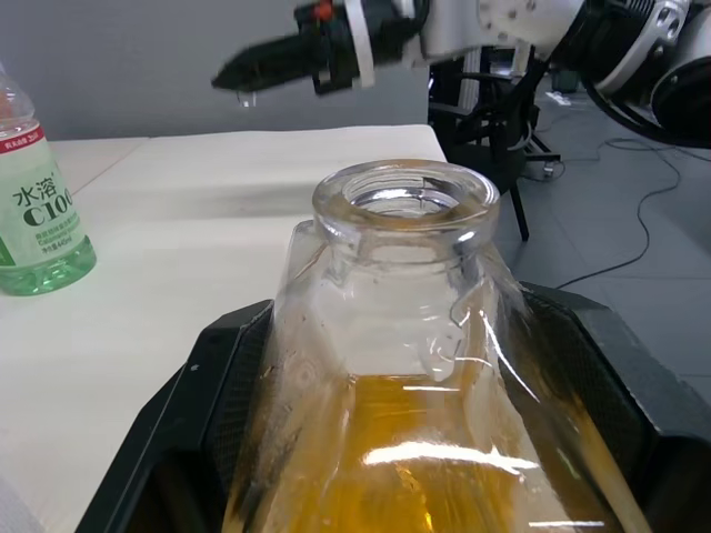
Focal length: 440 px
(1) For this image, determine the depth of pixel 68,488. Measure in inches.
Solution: 7.0
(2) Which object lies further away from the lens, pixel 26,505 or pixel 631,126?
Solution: pixel 631,126
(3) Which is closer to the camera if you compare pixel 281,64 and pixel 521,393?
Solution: pixel 521,393
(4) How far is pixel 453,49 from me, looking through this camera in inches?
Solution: 12.0
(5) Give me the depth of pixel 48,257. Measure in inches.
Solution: 11.5
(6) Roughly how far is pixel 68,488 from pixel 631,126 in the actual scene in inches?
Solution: 15.1
